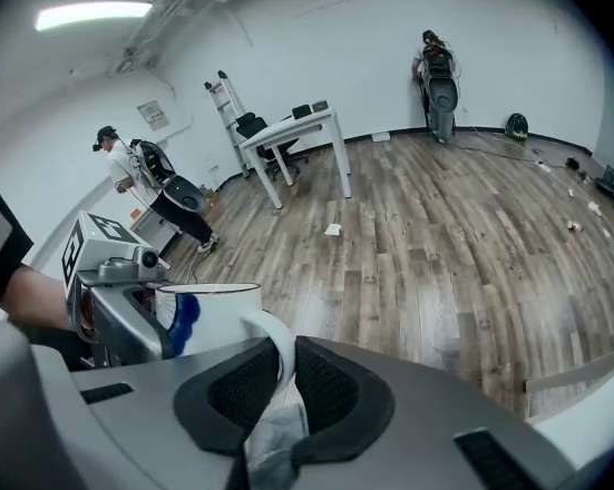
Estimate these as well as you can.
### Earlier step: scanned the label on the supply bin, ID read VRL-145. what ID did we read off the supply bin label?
The supply bin label read VRL-145.

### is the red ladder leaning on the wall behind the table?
The ladder is whitish-grey, not red.

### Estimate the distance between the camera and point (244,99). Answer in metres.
It's roughly 2.31 metres from the lens.

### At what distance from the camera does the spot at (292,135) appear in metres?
Approximately 1.35 metres.

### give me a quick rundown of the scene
A gripper is up close at the bottom of a wide fisheye view, with a white cup right by its fingers. Behind it is a white-walled room with a wood-look floor, a white table, a ladder and people wearing backpack-style gear. Small bits of litter are scattered on the floor to the right.

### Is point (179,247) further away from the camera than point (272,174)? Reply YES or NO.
NO

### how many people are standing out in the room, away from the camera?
Two people are standing in the room.

